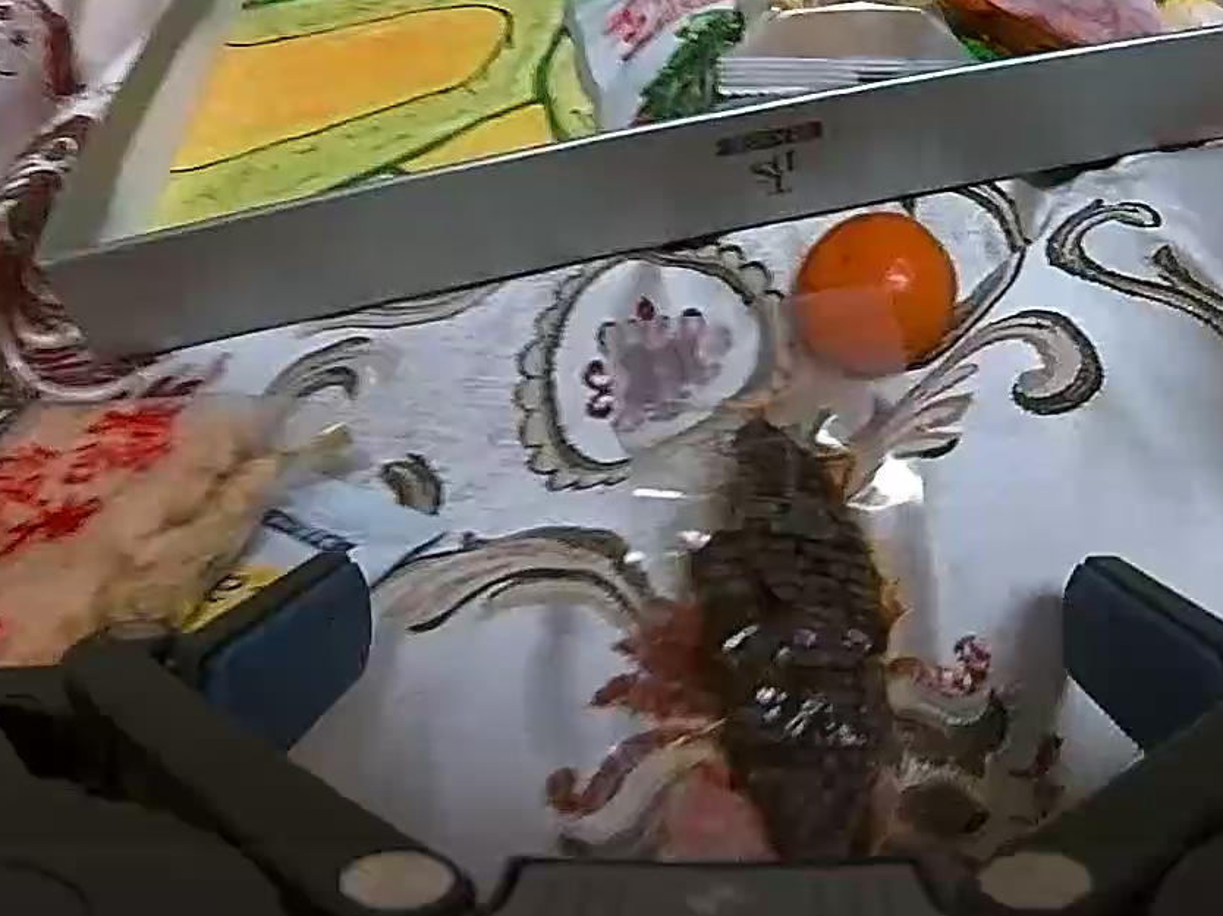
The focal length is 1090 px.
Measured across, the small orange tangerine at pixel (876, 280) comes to 33 millimeters.
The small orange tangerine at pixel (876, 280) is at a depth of 219 millimeters.
